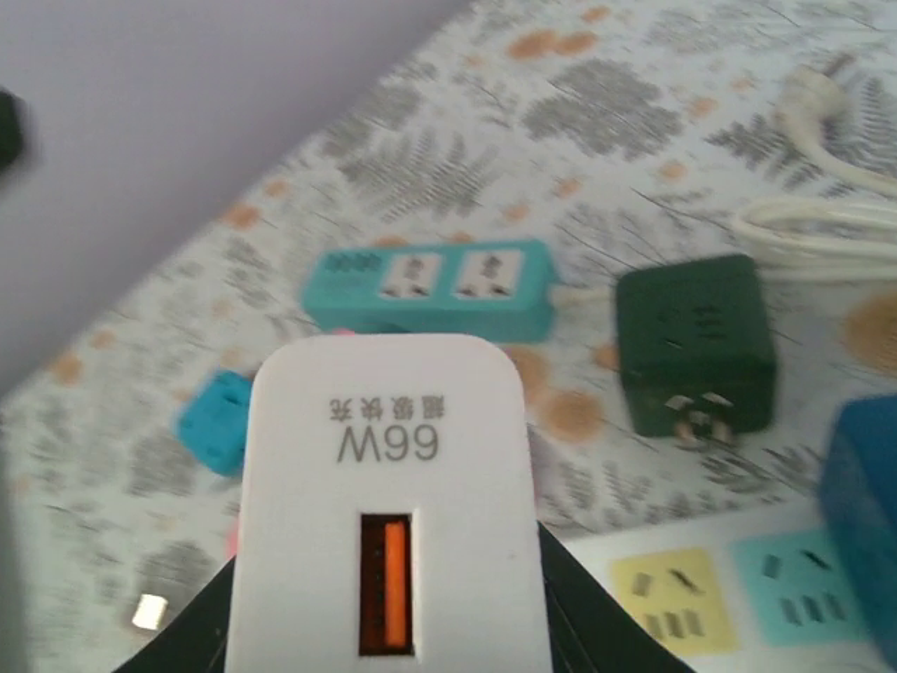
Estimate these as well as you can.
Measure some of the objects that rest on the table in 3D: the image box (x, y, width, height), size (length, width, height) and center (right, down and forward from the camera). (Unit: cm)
1. dark green cube: [615, 255, 163, 182], [5.4, 5.3, 5.8], [10.4, 1.0, 26.6] cm

